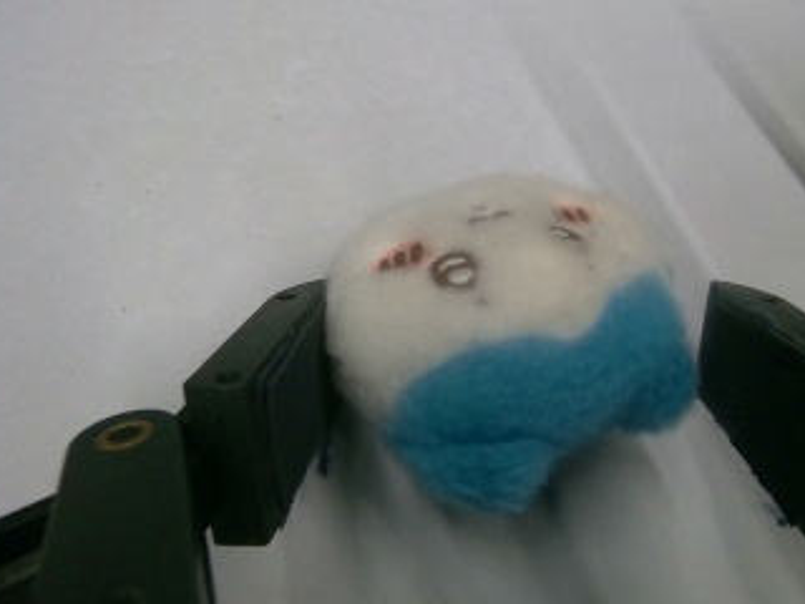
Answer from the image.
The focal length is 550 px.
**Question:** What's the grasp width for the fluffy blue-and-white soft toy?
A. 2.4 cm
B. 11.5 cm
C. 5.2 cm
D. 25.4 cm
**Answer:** C.

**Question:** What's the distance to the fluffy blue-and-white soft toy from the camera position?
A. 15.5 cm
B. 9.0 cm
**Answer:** B.

